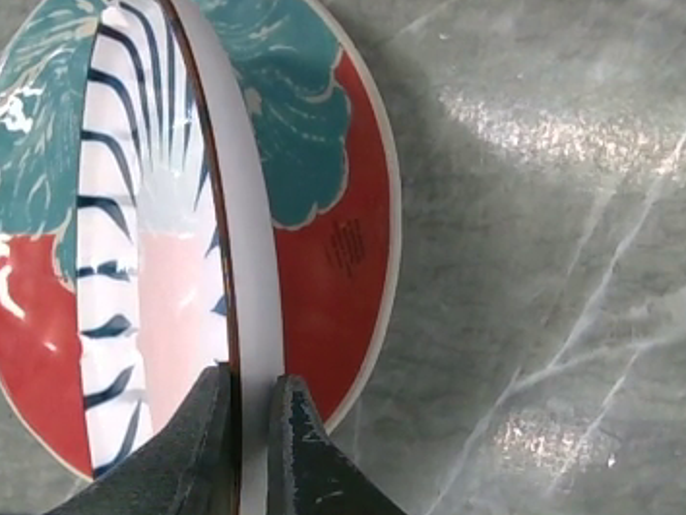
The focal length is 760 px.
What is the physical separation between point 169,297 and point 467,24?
147 mm

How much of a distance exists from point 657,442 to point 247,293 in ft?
0.537

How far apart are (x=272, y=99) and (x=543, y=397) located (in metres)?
0.141

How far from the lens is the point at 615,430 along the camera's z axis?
9.81 inches

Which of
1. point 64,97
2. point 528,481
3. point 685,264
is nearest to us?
point 685,264

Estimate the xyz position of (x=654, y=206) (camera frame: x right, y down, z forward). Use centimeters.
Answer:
(9.7, -1.6, 24.4)

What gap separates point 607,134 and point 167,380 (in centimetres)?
15.8

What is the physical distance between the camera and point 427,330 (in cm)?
27.7

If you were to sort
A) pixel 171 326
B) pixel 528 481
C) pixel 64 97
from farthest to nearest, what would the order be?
pixel 64 97 → pixel 528 481 → pixel 171 326

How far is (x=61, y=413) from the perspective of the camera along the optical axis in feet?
1.022

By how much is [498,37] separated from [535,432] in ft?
0.442

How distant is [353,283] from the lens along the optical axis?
0.835 ft

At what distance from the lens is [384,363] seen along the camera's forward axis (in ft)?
0.932

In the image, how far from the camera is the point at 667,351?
0.243 m

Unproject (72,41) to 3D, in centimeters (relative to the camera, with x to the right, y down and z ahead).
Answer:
(-11.3, -9.0, 31.3)

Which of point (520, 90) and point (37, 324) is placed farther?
point (37, 324)

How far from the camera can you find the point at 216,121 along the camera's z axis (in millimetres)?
155

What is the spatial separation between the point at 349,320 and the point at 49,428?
0.493 ft

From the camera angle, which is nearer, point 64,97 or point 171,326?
point 171,326

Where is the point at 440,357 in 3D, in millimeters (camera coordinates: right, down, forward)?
(35, 36, 274)

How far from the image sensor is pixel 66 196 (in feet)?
1.073

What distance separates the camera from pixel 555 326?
0.844ft

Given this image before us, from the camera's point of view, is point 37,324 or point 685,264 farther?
point 37,324
